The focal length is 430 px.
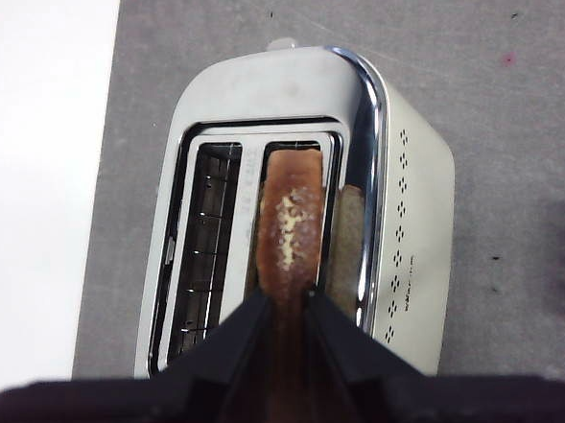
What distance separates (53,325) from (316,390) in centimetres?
58.9

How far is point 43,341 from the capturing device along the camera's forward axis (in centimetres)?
58.1

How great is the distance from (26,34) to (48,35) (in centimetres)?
2.9

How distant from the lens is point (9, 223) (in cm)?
54.0

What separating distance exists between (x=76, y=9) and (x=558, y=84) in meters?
0.585

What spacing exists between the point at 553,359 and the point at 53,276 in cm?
57.2

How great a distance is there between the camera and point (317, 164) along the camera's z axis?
127 millimetres

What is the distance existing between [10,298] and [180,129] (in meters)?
0.400

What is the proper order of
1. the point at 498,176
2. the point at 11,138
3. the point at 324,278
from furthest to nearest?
the point at 11,138, the point at 498,176, the point at 324,278

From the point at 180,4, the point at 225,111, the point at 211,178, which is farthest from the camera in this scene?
the point at 180,4

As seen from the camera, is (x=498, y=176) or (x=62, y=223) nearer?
(x=498, y=176)

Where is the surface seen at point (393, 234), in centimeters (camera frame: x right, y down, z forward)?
(5.8, 1.2, 22.8)

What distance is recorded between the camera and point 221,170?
0.969ft

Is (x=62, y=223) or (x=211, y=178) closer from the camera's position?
(x=211, y=178)

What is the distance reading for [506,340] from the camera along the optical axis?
0.330m

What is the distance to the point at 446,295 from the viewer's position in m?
0.340

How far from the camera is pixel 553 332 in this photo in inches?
12.39

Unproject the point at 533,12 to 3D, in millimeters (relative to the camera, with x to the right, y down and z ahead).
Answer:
(199, -158, 342)

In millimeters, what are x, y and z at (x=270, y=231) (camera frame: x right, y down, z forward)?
(-3, 5, 118)

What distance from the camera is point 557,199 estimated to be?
0.321 meters

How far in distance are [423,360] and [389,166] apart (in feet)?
0.500

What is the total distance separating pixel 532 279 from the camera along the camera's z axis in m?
0.325

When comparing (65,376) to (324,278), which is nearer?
(324,278)
